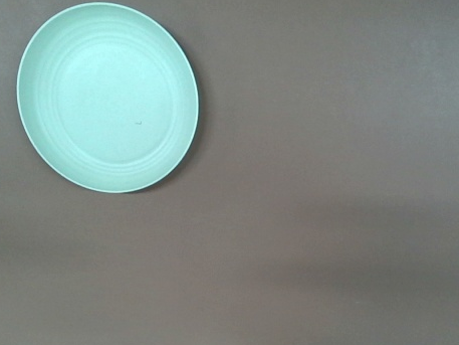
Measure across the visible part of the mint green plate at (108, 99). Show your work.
Real span ≈ 22.7 cm
Opposite edges: (17, 97), (197, 97)
Apparent span = 197 - 17 = 180 px
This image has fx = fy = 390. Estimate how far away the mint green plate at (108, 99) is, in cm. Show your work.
Distance from the camera = focal length * real span / apparent span = 390 * 22.7 / 180 = 49.2 cm
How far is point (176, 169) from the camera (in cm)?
53.3
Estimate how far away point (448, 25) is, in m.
0.48
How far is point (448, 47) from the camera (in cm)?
48.7
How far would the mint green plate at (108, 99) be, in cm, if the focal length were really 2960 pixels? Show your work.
Distance from the camera = focal length * real span / apparent span = 2960 * 22.7 / 180 = 373.3 cm
